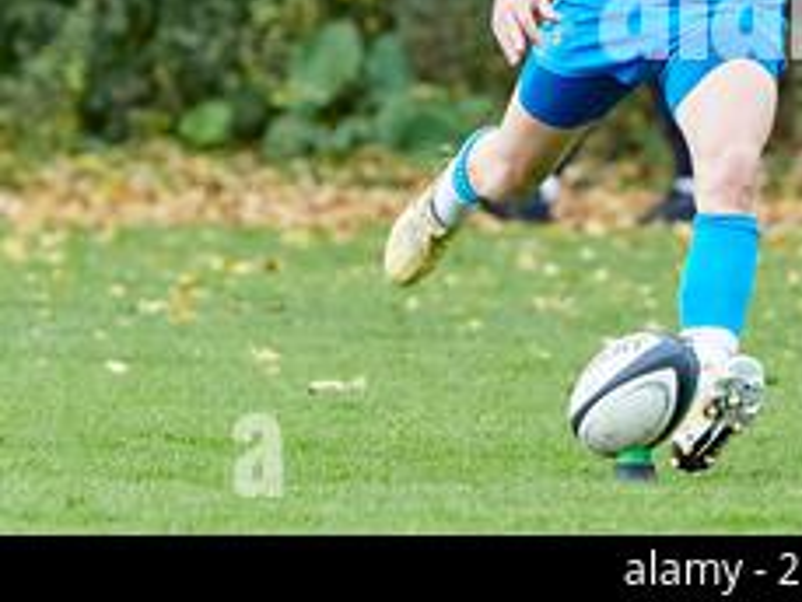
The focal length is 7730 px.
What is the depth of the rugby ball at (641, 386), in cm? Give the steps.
Endpoints: (569, 394), (696, 394)
Real size ≈ 26.4 cm
Size in the image = 696 − 569 = 127 px
Depth = focal length × real size ÷ size in the image = 7730 × 26.4 ÷ 127 = 1606.9 cm
